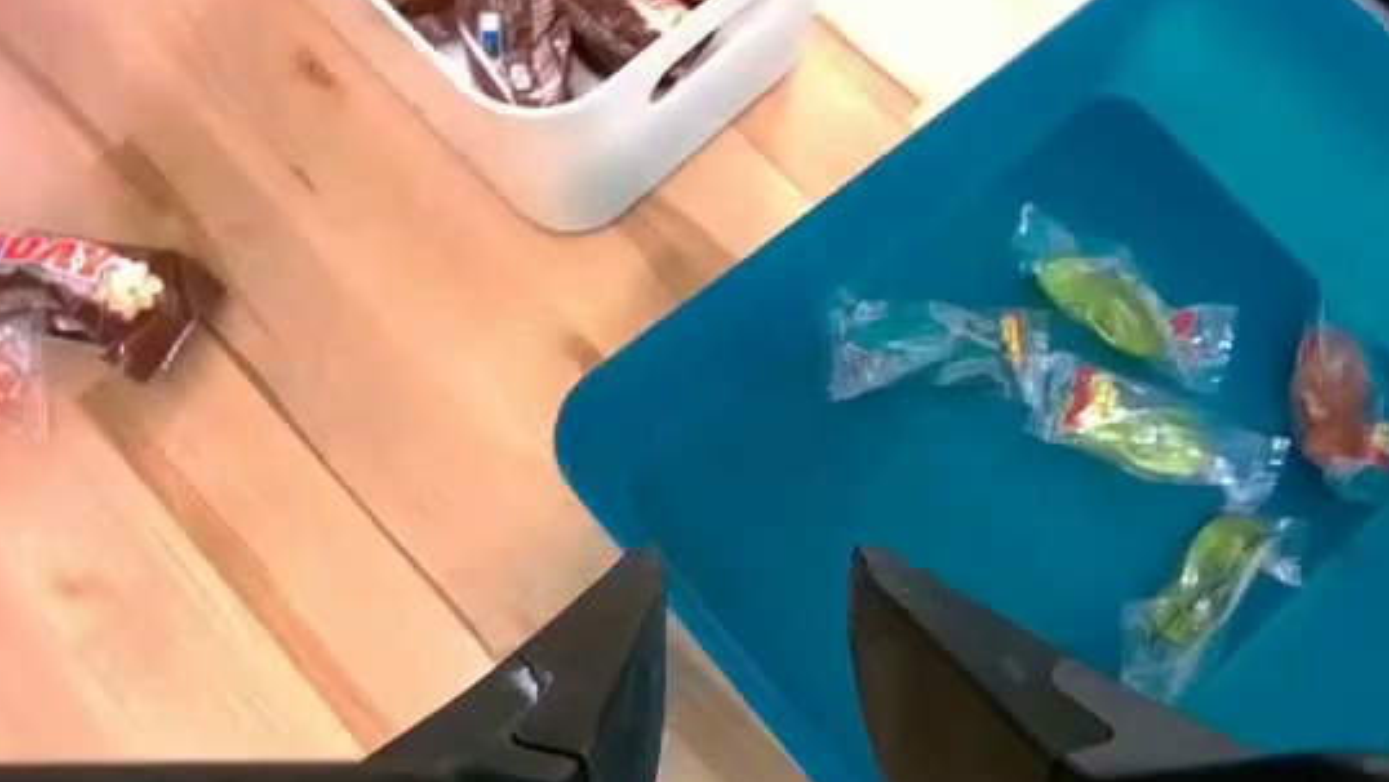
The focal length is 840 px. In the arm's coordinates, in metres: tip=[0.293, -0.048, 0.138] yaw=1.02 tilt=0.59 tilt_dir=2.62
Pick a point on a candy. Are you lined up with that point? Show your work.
Candy: pixel (1090, 277)
Where the gripper would land: (746, 620)
Error right in the image ~ 0.111 m
Error up in the image ~ 0.106 m
Image right, in the arm's axes = (cos(yaw), sin(yaw)) = (cos(1.02), sin(1.02)) = (0.523, 0.852)
Image up, in the arm's axes = (-sin(yaw), cos(yaw)) = (-0.852, 0.523)
Move = error right * image right + error up * image up = 0.111 * (0.523, 0.852) + 0.106 * (-0.852, 0.523) = (-0.032, 0.150) m
Goal = tip + move = (0.293, -0.048) + (-0.032, 0.150) = (0.261, 0.102) m
Distance to move = sqrt((-0.032)**2 + 0.150**2) = 0.153 m
Lined up (within 0.02 m)? 0.153 >= 0.02, so no
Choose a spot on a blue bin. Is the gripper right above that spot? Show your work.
Blue bin: pixel (1222, 122)
Where the gripper would land: (746, 620)
Error right in the image ~ 0.161 m
Error up in the image ~ 0.161 m
Image right, in the arm's axes = (cos(yaw), sin(yaw)) = (cos(1.02), sin(1.02)) = (0.523, 0.852)
Image up, in the arm's axes = (-sin(yaw), cos(yaw)) = (-0.852, 0.523)
Move = error right * image right + error up * image up = 0.161 * (0.523, 0.852) + 0.161 * (-0.852, 0.523) = (-0.053, 0.221) m
Goal = tip + move = (0.293, -0.048) + (-0.053, 0.221) = (0.240, 0.173) m
Distance to move = sqrt((-0.053)**2 + 0.221**2) = 0.227 m
Lined up (within 0.02 m)? 0.227 >= 0.02, so no
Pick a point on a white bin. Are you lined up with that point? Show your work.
White bin: pixel (579, 156)
Where the gripper would land: (746, 620)
Error right in the image ~ -0.044 m
Error up in the image ~ 0.120 m
Image right, in the arm's axes = (cos(yaw), sin(yaw)) = (cos(1.02), sin(1.02)) = (0.523, 0.852)
Image up, in the arm's axes = (-sin(yaw), cos(yaw)) = (-0.852, 0.523)
Move = error right * image right + error up * image up = -0.044 * (0.523, 0.852) + 0.120 * (-0.852, 0.523) = (-0.125, 0.025) m
Goal = tip + move = (0.293, -0.048) + (-0.125, 0.025) = (0.168, -0.023) m
Distance to move = sqrt((-0.125)**2 + 0.025**2) = 0.127 m
Lined up (within 0.02 m)? 0.127 >= 0.02, so no
